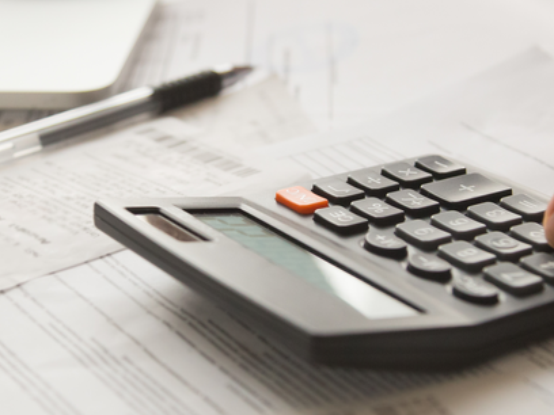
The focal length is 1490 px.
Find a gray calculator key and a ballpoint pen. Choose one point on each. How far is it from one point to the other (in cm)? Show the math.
Gray calculator key: pixel (466, 190), depth ≈ 37.9 cm
Ballpoint pen: pixel (79, 124), depth ≈ 45.0 cm
Gap in the image plane ≈ 11.1 cm
Depth gap = 45.0 - 37.9 = 7.1 cm
Total distance = √(gap in the image plane² + depth gap²) = √(11.1² + 7.1²) = 13.2 cm
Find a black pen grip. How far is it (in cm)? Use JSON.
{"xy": [188, 90], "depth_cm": 47.9}
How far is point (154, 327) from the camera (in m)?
0.348
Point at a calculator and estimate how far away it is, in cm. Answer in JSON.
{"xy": [389, 263], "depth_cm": 35.0}
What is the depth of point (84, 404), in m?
0.324
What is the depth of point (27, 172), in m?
0.428
